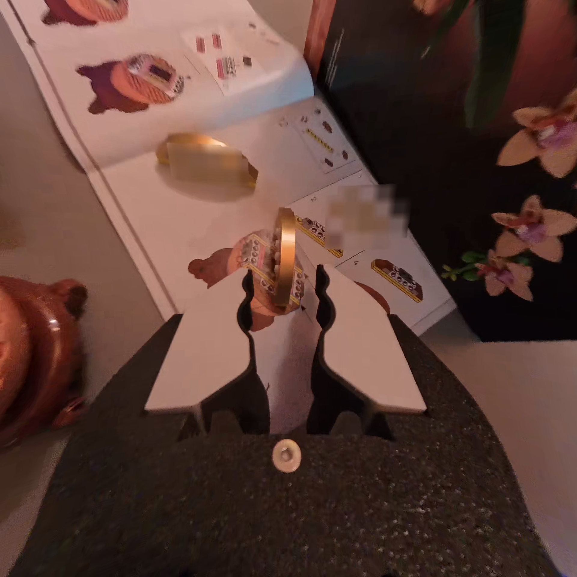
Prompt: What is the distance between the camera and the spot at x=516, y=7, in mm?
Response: Around 90 mm.

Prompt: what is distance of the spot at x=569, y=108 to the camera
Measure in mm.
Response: Around 89 mm.

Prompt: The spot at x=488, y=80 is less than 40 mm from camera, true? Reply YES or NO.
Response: NO.

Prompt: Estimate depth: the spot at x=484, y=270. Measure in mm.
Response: Around 143 mm.

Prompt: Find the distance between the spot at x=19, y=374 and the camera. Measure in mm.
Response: Around 85 mm.

